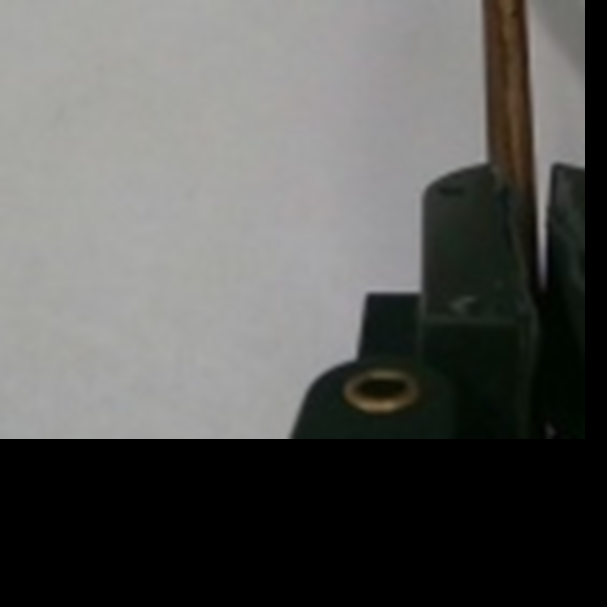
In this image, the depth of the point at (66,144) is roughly 175 mm.
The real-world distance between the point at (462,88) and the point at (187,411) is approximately 73 mm.
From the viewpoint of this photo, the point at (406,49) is 172 mm away.
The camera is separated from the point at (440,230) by 85 mm.
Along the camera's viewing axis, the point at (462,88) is 167 mm out.
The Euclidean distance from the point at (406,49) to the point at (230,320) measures 59 mm.
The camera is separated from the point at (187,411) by 152 mm.
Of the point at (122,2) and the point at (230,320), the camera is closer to the point at (230,320).
